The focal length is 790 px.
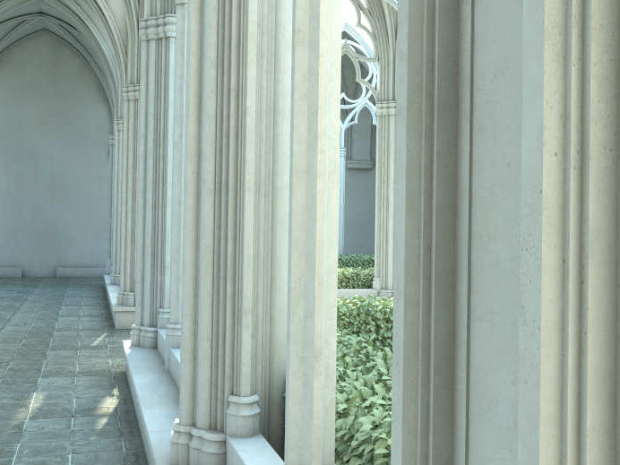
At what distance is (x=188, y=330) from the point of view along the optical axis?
4.60 meters

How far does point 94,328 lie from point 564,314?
13.0 meters

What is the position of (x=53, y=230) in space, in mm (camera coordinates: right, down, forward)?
(-8089, -61, 25252)

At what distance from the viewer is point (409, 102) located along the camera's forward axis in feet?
4.22

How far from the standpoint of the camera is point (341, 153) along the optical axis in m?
23.3

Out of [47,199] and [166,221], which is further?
[47,199]

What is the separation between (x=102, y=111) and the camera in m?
25.6

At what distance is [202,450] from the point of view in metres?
4.46

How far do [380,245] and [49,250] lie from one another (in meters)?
14.2

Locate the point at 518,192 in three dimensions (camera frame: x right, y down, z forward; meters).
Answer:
(0.29, -0.06, 1.10)

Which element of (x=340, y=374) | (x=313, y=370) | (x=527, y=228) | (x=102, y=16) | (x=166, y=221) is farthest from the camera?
(x=102, y=16)

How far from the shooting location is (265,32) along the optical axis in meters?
4.47

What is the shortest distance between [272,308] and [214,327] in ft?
1.17

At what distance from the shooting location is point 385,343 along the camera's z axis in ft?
28.7

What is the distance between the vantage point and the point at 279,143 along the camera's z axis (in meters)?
4.64

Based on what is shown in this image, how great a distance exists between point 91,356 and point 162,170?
3039 millimetres

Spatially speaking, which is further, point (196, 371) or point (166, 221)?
point (166, 221)

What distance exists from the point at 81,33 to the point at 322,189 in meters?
20.1

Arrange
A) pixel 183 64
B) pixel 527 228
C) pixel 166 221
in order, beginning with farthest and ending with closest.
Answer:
pixel 166 221, pixel 183 64, pixel 527 228

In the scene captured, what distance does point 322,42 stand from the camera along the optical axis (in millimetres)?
3018

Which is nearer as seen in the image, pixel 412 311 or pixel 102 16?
pixel 412 311

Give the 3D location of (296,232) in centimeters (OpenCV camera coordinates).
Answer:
(-5, 0, 307)

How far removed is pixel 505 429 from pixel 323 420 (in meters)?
2.01
